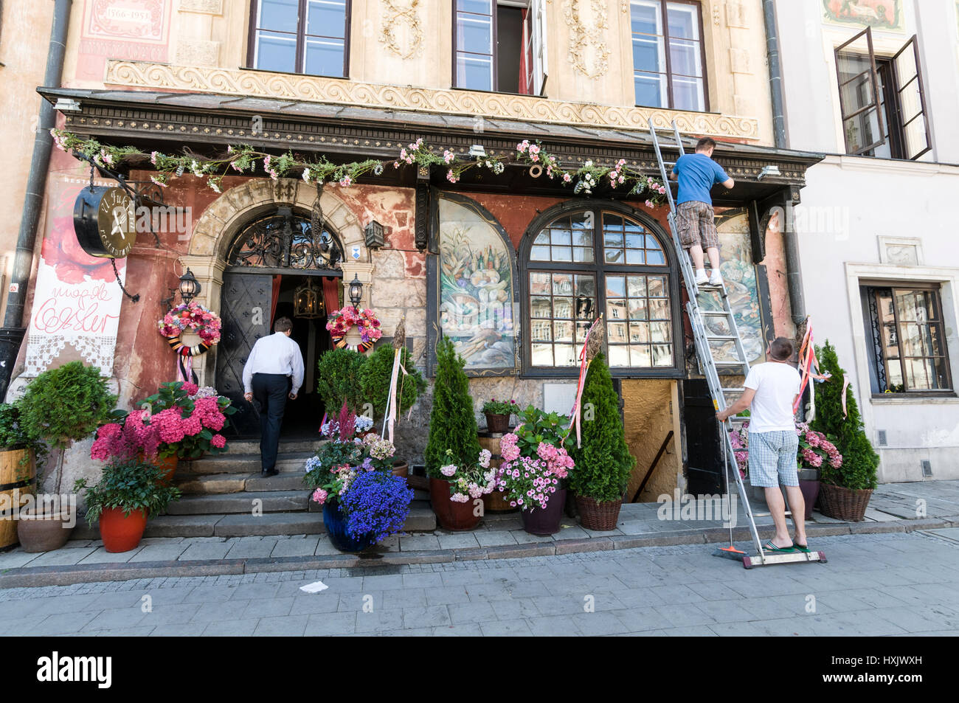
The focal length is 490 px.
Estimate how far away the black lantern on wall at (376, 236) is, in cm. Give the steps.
Edge pixels: (374, 219), (374, 249)
True size ≈ 39.6 cm
Apparent size = 249 − 219 = 30 px
Depth = focal length × true size / apparent size = 490 × 39.6 / 30 = 646.8 cm
